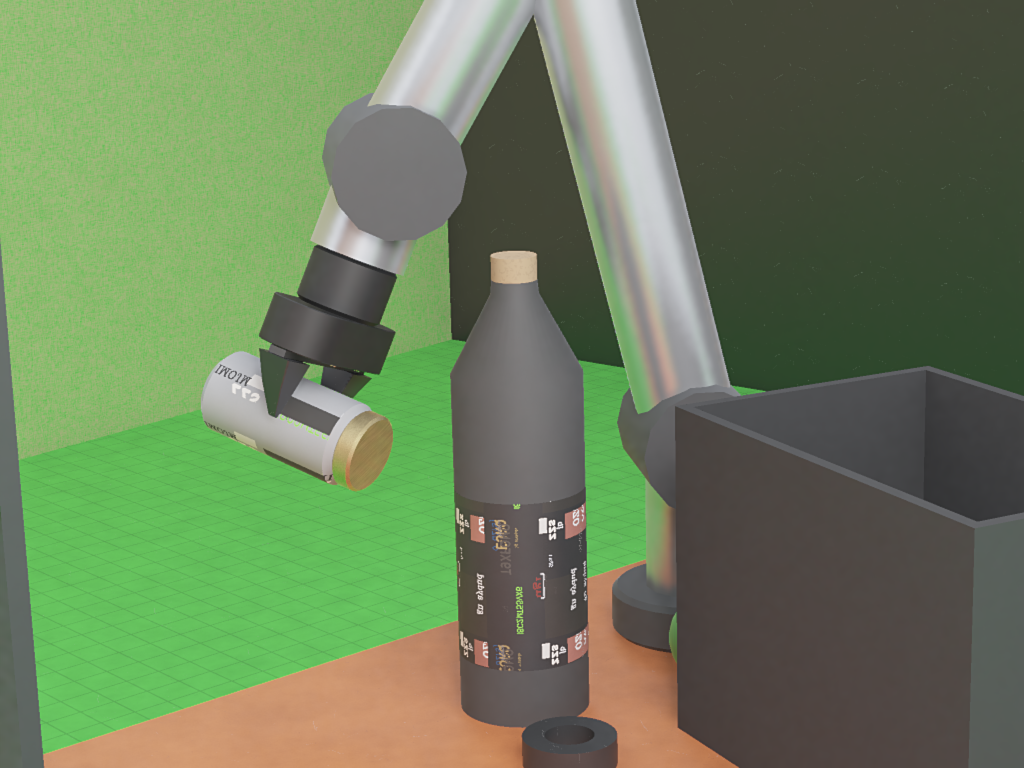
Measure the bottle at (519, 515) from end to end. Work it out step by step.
Actual size ~ 31.6 cm
Edges: (514, 251), (523, 727)
Apparent size = sqrt((523 - 514)**2 + (727 - 251)**2) = 476 px
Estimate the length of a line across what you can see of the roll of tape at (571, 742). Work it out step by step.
Actual size ~ 6.0 cm
Edges: (522, 742), (617, 742)
Apparent size = 617 - 522 = 95 px
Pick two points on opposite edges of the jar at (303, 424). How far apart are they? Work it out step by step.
Actual size ~ 14.0 cm
Edges: (205, 382), (386, 461)
Apparent size = sqrt((386 - 205)**2 + (461 - 382)**2) = 197 px
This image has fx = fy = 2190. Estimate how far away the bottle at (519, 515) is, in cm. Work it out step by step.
Distance = focal length * actual size / apparent size = 2190 * 31.6 / 476 = 145.4 cm
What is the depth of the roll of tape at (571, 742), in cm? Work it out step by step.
Distance = focal length * actual size / apparent size = 2190 * 6.0 / 95 = 138.3 cm
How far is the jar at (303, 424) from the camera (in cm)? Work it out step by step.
Distance = focal length * actual size / apparent size = 2190 * 14.0 / 197 = 155.6 cm
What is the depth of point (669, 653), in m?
1.579
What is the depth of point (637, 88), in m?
1.499
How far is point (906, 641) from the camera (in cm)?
120.2
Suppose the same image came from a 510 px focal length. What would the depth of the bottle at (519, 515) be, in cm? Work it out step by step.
Distance = focal length * actual size / apparent size = 510 * 31.6 / 476 = 33.9 cm
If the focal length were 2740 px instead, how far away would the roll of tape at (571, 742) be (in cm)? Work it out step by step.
Distance = focal length * actual size / apparent size = 2740 * 6.0 / 95 = 173.1 cm
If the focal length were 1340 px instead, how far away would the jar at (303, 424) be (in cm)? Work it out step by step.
Distance = focal length * actual size / apparent size = 1340 * 14.0 / 197 = 95.2 cm
